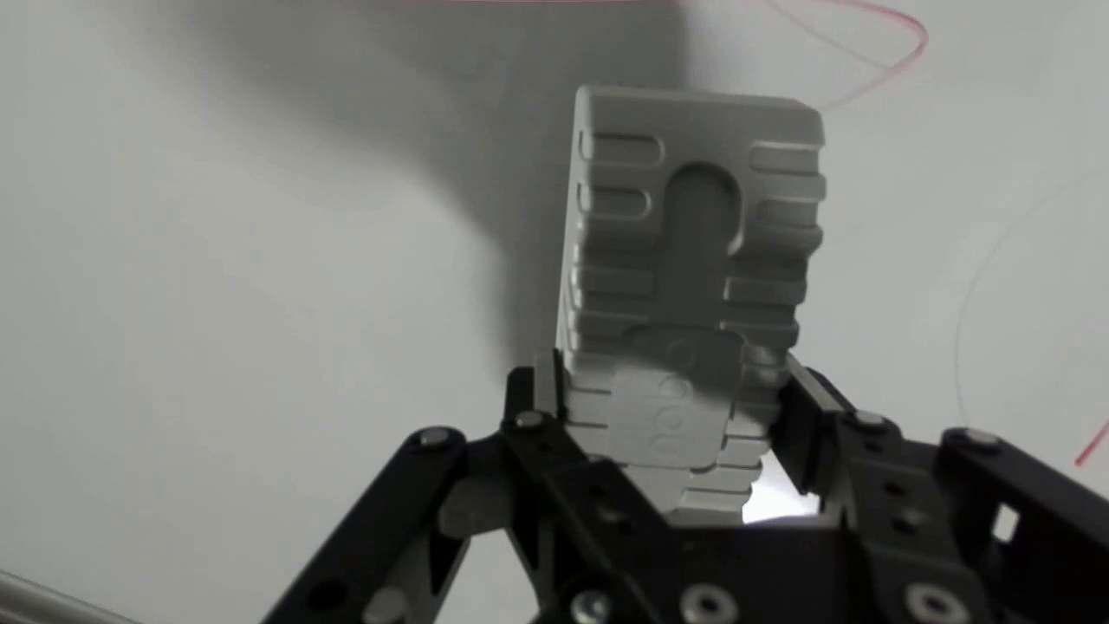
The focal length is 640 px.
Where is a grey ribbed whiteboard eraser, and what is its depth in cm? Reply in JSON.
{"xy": [695, 196], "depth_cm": 13.7}
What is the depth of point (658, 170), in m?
0.13
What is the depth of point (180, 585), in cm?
31.8
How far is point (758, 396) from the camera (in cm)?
15.3
